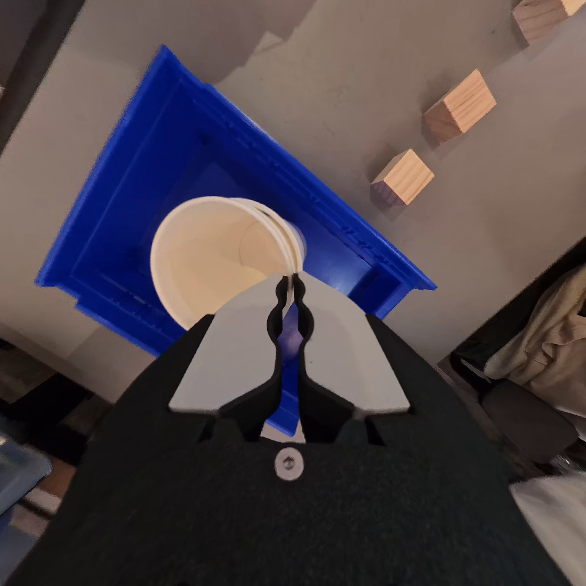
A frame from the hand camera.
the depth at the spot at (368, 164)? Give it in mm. 286mm
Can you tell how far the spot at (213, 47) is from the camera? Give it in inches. 9.8in
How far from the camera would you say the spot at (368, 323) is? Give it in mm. 91mm
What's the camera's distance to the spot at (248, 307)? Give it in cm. 9.8cm
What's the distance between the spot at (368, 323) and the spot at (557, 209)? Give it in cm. 39.2cm
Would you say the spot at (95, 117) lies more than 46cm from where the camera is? no
